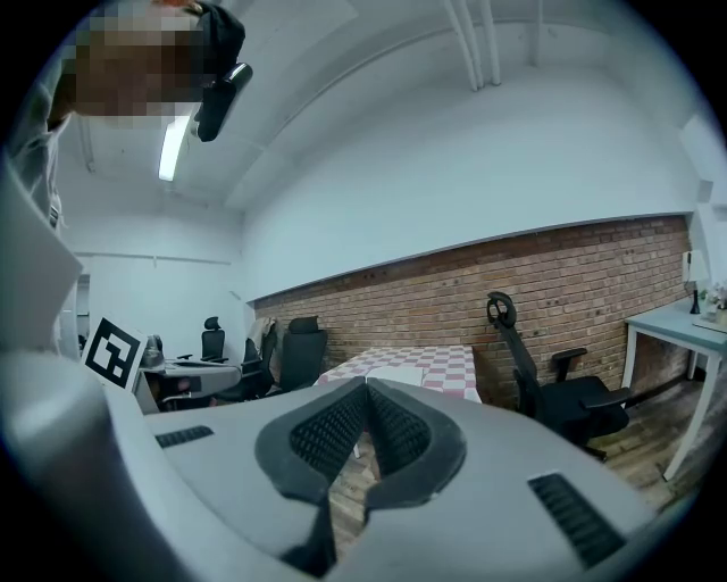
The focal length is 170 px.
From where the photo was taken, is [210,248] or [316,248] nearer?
[316,248]

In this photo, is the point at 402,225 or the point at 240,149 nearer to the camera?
the point at 402,225

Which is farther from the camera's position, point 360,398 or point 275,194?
point 275,194

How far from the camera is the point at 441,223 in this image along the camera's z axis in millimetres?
1041

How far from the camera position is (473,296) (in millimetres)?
1056

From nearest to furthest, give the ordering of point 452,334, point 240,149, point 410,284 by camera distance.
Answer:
point 452,334
point 410,284
point 240,149

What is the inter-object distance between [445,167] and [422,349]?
4.338ft

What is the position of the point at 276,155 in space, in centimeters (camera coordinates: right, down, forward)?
(-111.1, -170.4, 167.4)

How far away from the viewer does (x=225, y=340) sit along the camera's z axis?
2.30 meters

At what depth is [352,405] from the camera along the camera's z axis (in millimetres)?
91

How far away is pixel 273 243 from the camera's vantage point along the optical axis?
2.10 meters

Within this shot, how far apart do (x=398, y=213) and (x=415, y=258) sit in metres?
0.37

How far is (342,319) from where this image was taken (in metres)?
1.64

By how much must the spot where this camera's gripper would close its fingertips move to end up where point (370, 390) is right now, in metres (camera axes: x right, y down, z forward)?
(0.010, 0.010, -0.007)

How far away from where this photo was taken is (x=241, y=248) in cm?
274.3

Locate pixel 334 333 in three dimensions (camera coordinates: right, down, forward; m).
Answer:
(-0.313, 0.432, 1.695)

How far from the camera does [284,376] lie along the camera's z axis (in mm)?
1400

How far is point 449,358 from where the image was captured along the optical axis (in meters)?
0.90

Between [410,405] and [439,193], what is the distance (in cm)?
130.0

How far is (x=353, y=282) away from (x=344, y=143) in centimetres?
147.3

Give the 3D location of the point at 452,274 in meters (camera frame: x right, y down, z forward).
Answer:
(0.615, -0.117, 1.130)

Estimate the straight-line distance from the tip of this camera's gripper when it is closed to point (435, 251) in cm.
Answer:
116.0

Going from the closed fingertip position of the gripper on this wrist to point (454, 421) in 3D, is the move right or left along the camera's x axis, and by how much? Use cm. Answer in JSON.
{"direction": "right", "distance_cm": 4.5}

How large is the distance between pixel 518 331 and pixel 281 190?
2.99 metres

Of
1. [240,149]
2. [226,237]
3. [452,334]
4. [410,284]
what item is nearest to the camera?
[452,334]

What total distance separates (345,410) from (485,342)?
126.8 cm

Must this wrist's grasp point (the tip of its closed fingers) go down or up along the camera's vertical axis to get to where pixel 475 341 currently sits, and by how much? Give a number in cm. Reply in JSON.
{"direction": "down", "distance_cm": 29.4}
